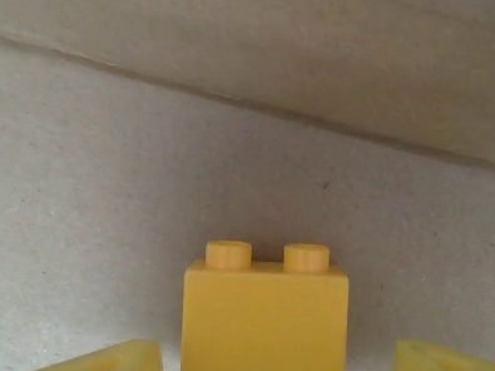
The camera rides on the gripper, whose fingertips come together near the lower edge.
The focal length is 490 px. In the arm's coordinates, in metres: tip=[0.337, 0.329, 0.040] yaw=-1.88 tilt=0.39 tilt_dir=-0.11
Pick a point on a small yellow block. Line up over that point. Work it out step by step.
Small yellow block: at (263, 332)
Spot straight below the gripper: (277, 361)
Gap right in the image: about -0.002 m
Gap up in the image: about 0.007 m
Image right, in the arm's axes = (cos(yaw), sin(yaw)) = (cos(-1.88), sin(-1.88)) = (-0.304, -0.953)
Image up, in the arm's axes = (-sin(yaw), cos(yaw)) = (0.953, -0.304)
Move = gap right * image right + gap up * image up = -0.002 * (-0.304, -0.953) + 0.007 * (0.953, -0.304) = (0.007, 0.000) m
Goal = tip + move = (0.337, 0.329) + (0.007, 0.000) = (0.344, 0.329) m
Distance to move = sqrt(0.007^2 + 0.000^2) = 0.007 m
Lined up to begin with (within 0.02 m)? 0.007 < 0.02, so yes
